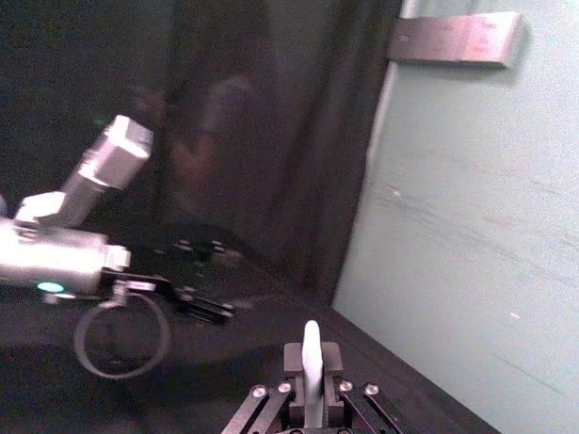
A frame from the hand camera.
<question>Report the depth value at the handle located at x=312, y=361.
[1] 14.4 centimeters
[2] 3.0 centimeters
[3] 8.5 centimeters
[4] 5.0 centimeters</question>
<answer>1</answer>
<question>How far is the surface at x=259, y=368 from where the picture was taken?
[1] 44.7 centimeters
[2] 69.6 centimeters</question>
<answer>1</answer>
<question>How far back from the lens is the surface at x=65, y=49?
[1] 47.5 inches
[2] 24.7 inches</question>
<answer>2</answer>
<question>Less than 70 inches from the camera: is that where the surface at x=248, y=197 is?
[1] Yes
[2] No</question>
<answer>1</answer>
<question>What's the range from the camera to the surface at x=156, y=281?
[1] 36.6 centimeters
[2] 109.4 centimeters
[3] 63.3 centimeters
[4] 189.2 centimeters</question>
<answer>1</answer>
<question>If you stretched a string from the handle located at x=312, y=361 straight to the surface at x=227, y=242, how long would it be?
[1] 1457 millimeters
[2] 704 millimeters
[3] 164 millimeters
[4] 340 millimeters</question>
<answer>2</answer>
